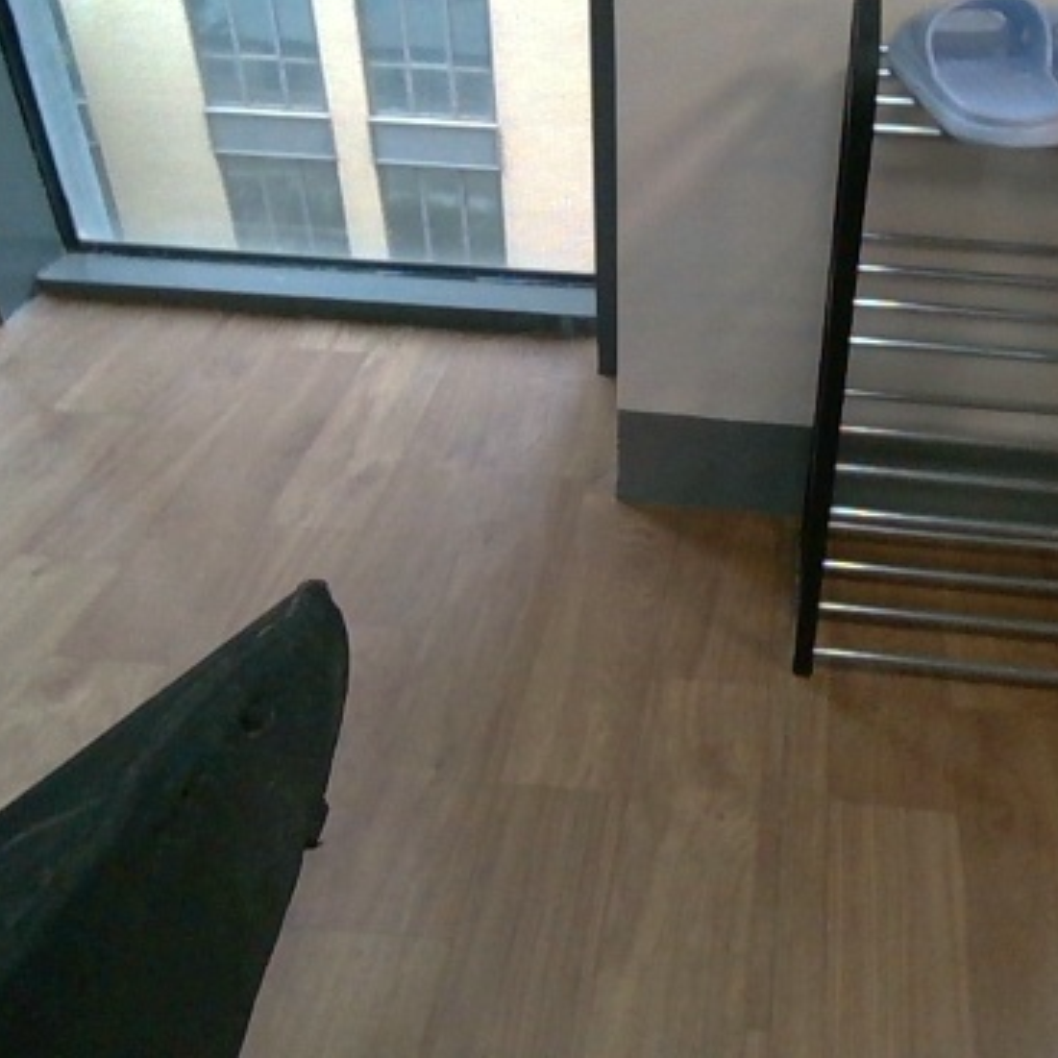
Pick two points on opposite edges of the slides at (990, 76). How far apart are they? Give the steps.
True size ≈ 9.6 cm
Edges: (912, 96), (1049, 62)
Size in the image = √((1049 - 912)² + (96 - 62)²) = 141 px
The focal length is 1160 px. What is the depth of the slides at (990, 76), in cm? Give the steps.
Depth = focal length × true size / size in the image = 1160 × 9.6 / 141 = 79.0 cm
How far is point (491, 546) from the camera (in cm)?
112.4
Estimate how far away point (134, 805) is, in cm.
7.1
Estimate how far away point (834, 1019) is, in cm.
73.2
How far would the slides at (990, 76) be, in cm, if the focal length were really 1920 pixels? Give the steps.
Depth = focal length × true size / size in the image = 1920 × 9.6 / 141 = 130.7 cm
